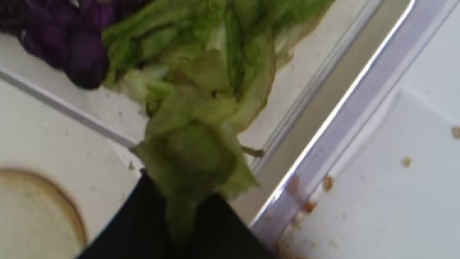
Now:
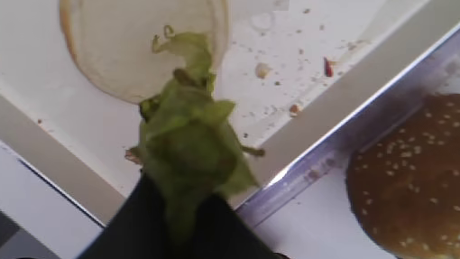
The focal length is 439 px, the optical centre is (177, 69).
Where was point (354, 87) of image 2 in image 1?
out of view
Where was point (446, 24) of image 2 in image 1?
[259, 199]
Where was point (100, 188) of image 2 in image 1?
out of view
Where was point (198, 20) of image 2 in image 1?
[51, 236]
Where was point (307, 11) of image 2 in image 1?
hidden
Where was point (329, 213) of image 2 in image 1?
out of view
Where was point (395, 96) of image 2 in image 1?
hidden
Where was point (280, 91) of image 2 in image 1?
out of view
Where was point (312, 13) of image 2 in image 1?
hidden
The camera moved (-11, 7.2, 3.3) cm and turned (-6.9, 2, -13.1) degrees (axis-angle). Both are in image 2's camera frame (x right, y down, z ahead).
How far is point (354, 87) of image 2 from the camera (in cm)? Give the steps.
Same point in image 1: out of view, so can't triangulate
Depth ≈ 23.8 cm
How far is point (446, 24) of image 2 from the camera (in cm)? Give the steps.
Same point in image 1: (259, 199)
Lens distortion: small
Corrected for the turn = (259, 199) rotated by (6.9, -2, 13.1) degrees = (217, 156)
Disparity in x = 217 - 446 = -229 px
Pixels from centre = 217 - 177 = 40 px
Depth = (focal length * move right - pixels from centre * move ahead) / disparity = (439 * (-11) - 40 * 3.3) / (-229) = (-4829 - 132) / (-229) = -4961 / (-229) = 21.7 cm
